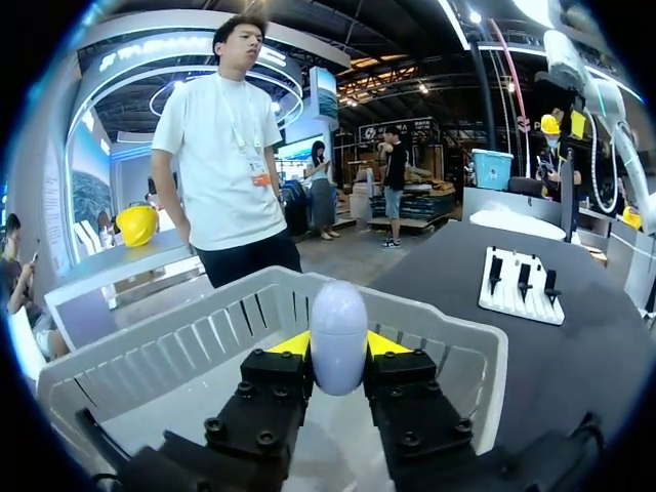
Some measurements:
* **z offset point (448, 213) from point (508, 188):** 242 centimetres
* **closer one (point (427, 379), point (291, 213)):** point (427, 379)
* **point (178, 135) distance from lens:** 47 centimetres
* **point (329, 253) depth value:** 265 centimetres
